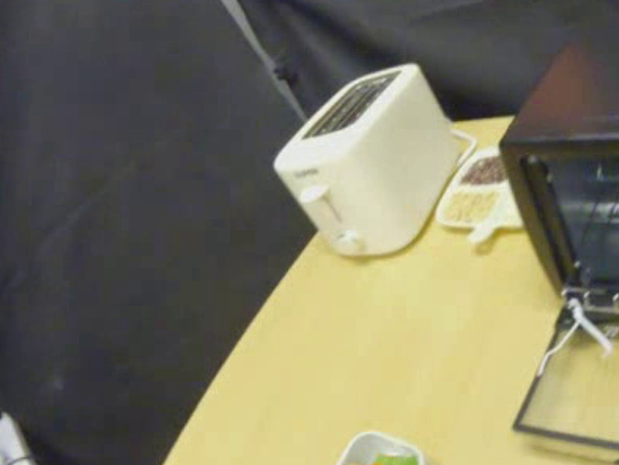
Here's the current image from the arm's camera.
The straight-line distance between the small patterned dish at (476, 193) and the white pop-up toaster at (366, 158) is 14.3 cm.
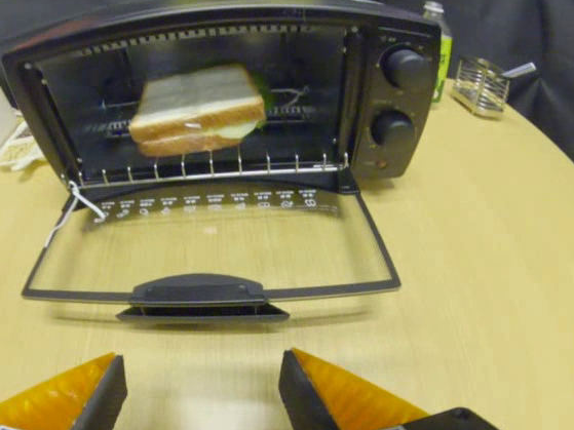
The straight-line distance between the toaster oven at (361, 91) and the sandwich at (198, 110) is 12.3 cm.
